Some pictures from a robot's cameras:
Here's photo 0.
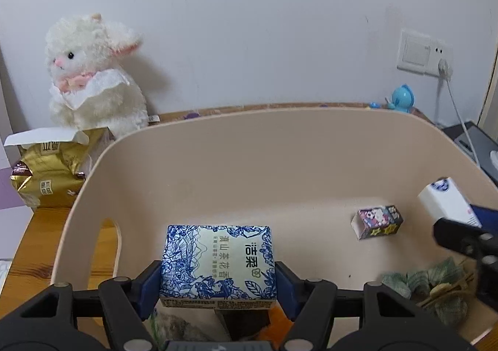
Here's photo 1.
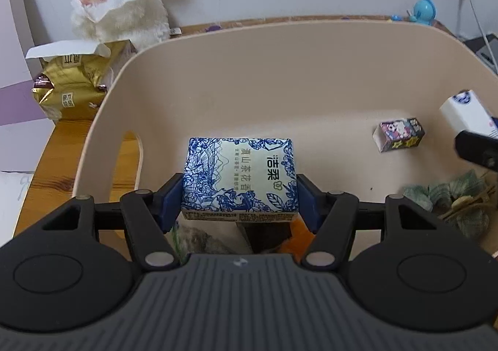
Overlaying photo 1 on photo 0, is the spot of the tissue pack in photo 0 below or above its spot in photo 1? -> below
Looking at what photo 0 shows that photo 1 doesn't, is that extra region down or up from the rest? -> up
